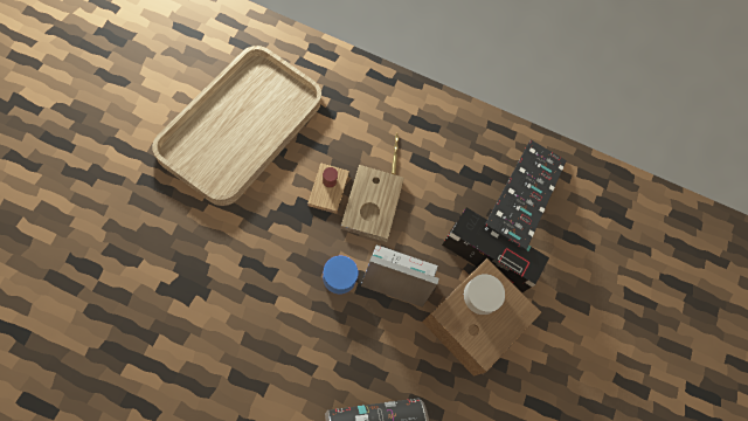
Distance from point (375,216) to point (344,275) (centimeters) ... 10.6
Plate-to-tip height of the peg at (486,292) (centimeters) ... 2.1
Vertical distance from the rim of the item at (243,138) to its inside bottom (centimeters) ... 1.7
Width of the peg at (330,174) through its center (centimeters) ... 2.2
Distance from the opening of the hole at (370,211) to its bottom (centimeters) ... 0.9
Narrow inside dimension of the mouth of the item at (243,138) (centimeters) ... 13.2
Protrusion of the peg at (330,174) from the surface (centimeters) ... 2.5
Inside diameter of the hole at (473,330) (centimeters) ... 1.5
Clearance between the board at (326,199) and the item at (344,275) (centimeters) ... 7.1
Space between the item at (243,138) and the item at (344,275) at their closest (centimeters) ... 16.1
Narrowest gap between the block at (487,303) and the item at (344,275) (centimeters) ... 10.6
